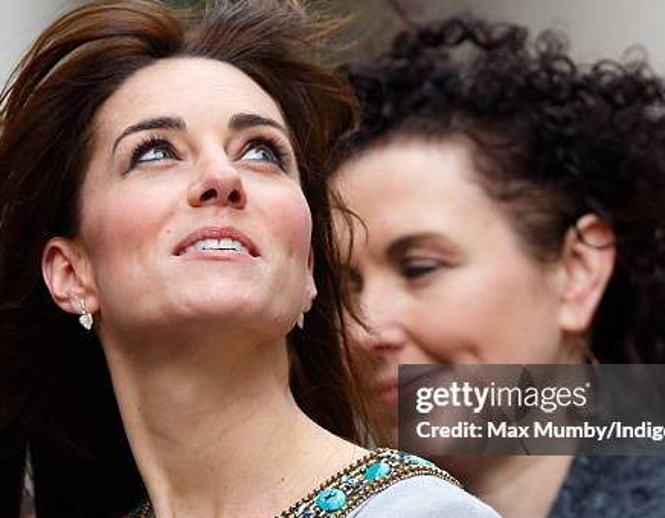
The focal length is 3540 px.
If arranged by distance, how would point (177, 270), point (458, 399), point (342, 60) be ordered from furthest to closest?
1. point (342, 60)
2. point (458, 399)
3. point (177, 270)

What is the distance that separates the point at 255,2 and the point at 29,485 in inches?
34.5

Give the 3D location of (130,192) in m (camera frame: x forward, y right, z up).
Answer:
(4.30, -0.25, 0.08)

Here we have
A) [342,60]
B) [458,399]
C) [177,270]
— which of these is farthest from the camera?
[342,60]

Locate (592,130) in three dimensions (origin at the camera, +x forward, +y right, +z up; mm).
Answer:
(6532, 480, 238)

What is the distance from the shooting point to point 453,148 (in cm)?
644

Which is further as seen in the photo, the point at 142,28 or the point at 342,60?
the point at 342,60

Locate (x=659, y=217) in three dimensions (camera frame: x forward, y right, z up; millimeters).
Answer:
(6543, 604, 77)

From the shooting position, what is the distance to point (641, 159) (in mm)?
6517

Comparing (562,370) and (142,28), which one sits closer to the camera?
(142,28)

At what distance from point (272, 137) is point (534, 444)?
143cm

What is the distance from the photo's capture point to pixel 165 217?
4.19m

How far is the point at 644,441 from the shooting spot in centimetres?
571

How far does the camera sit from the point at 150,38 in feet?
15.3

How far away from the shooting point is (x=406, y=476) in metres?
4.05

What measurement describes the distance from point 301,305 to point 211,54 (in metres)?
0.53

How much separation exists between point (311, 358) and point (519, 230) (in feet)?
5.11

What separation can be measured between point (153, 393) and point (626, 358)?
221 centimetres

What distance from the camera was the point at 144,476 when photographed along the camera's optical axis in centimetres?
456

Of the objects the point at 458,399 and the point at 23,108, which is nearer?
the point at 23,108

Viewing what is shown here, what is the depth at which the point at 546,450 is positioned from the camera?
5820 mm

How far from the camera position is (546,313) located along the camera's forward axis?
6240 millimetres

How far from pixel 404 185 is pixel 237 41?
5.18 feet
